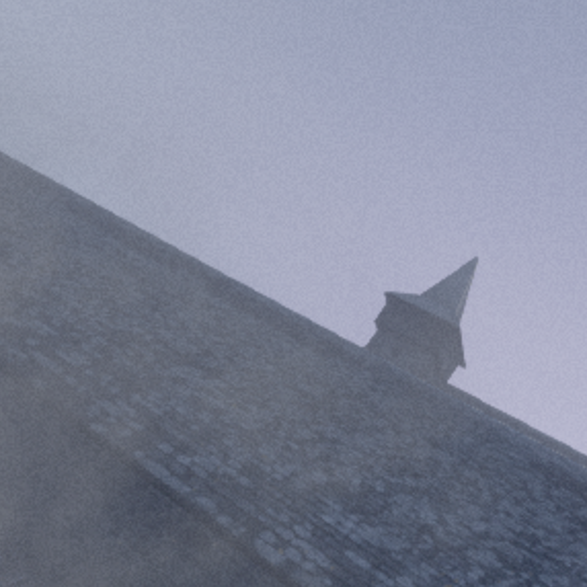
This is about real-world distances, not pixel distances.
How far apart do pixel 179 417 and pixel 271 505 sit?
338cm

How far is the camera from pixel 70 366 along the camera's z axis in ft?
52.6

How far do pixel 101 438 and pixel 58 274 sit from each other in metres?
8.63

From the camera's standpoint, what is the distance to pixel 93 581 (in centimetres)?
1227

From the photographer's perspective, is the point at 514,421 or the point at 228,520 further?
the point at 514,421

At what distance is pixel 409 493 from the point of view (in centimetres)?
1379

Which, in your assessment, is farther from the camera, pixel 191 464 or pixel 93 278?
pixel 93 278

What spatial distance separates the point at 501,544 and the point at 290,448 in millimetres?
5099

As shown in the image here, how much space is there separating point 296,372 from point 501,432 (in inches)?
235

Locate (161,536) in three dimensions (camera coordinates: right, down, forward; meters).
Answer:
(-2.52, 4.72, 12.29)

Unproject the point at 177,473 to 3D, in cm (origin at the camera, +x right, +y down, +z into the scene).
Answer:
(-229, 367, 1305)

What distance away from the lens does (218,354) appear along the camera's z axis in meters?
18.3

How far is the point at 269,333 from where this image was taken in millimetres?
20455

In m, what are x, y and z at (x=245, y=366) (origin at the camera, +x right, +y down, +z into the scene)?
(-1.24, 2.10, 17.94)

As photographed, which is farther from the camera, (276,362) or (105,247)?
(105,247)

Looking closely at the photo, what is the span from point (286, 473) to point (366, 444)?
8.32 feet

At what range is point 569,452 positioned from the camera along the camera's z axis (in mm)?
28290

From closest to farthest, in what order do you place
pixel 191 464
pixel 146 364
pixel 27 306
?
pixel 191 464 < pixel 146 364 < pixel 27 306

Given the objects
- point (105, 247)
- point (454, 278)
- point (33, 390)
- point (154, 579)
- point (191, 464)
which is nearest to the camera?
point (154, 579)

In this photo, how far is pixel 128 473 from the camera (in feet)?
43.5

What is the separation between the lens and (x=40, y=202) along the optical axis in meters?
26.6

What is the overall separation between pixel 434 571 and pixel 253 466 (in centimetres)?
438

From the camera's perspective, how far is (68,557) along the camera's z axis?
12713 millimetres
